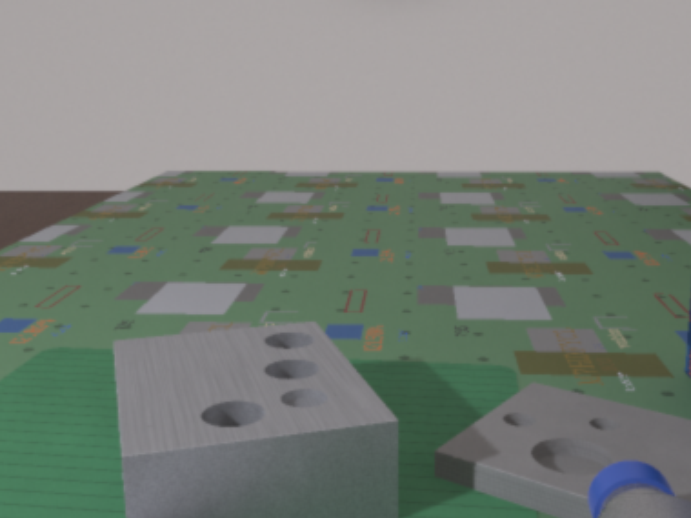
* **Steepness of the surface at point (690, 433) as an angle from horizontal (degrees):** 0
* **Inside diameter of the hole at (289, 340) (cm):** 2.5
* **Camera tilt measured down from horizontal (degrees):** 14
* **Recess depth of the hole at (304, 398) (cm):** 0.4
